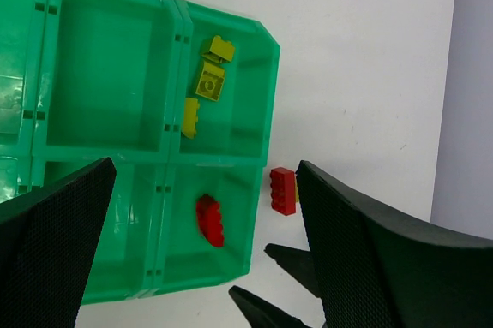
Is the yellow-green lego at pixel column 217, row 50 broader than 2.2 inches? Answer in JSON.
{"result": false}

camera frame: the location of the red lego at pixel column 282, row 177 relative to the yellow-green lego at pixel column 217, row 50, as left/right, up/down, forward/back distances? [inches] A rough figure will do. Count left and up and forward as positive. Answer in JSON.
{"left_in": -4, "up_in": -6, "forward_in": 3}

